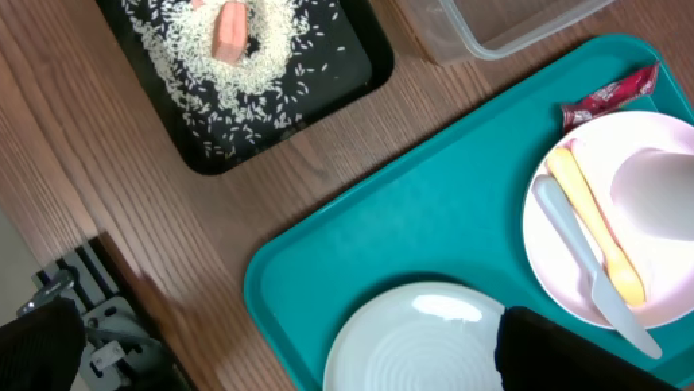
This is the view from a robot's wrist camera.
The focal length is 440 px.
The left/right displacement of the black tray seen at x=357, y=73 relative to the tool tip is 57 mm right.
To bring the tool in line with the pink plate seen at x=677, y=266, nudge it right.
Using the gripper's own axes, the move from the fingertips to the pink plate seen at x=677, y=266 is 338 mm right, 171 mm down and 233 mm forward.
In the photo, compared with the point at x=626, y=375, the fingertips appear higher.
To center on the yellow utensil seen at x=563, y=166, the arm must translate right.
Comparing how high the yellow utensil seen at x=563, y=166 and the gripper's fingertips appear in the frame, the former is higher.
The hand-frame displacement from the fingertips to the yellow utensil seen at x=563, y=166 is 231 mm right, 89 mm down and 262 mm forward.
